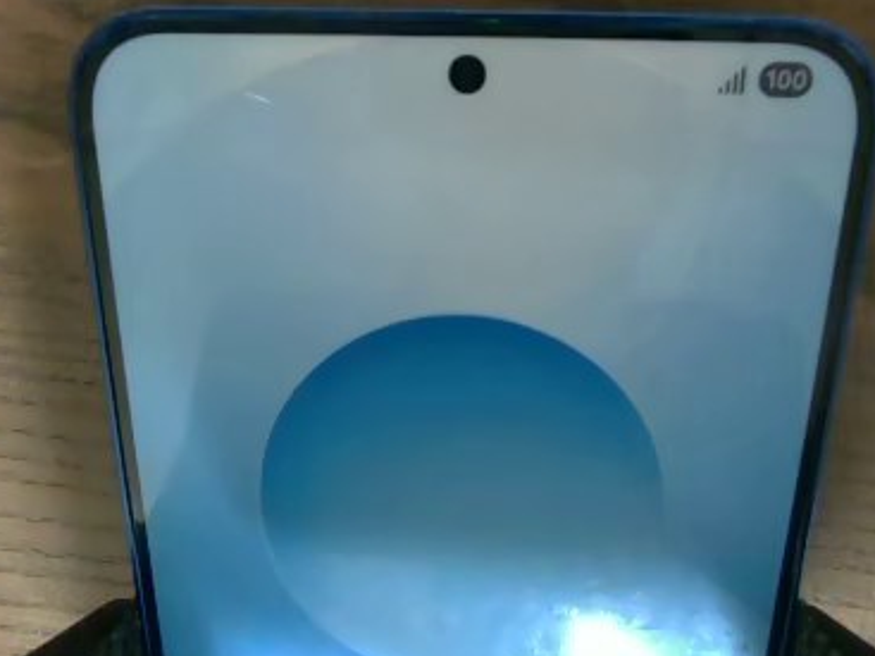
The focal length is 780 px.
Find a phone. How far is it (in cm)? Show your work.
Pixel: (478, 230)
Edges: (110, 404), (828, 404)
Size in the image = 828 - 110 = 718 px
True size ~ 7.4 cm
Distance = focal length * true size / size in the image = 780 * 7.4 / 718 = 8.0 cm
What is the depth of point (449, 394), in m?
0.079
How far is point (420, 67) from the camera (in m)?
0.068
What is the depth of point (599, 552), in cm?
8.4
